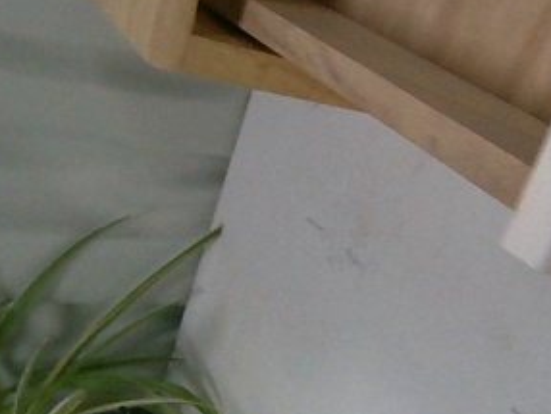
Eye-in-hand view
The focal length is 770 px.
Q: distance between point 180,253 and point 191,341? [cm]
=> Approximately 8.9 cm.
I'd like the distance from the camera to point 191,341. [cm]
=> Estimated at 66.1 cm.
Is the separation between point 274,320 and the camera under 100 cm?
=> Yes
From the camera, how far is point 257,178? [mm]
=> I'd estimate 589 mm.
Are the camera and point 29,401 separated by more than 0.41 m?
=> Yes
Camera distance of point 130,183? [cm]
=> Roughly 60.4 cm.
